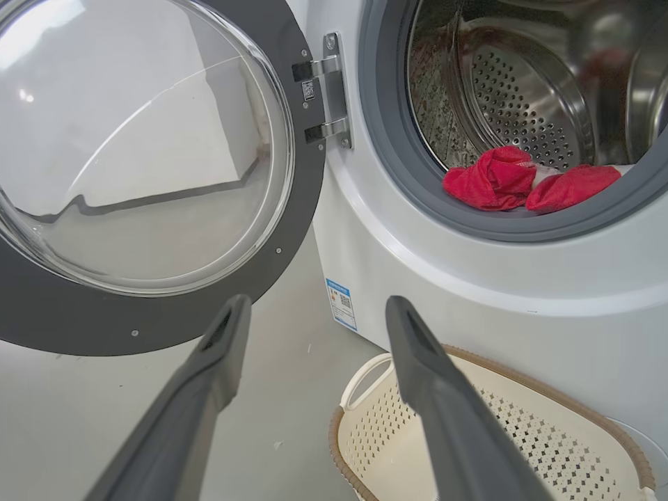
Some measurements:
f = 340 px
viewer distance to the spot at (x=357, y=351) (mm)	660
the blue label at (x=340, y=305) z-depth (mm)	674
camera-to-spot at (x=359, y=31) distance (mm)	376
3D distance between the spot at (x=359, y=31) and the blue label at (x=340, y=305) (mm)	461
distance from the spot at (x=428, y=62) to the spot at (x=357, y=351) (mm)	537
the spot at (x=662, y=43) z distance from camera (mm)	446
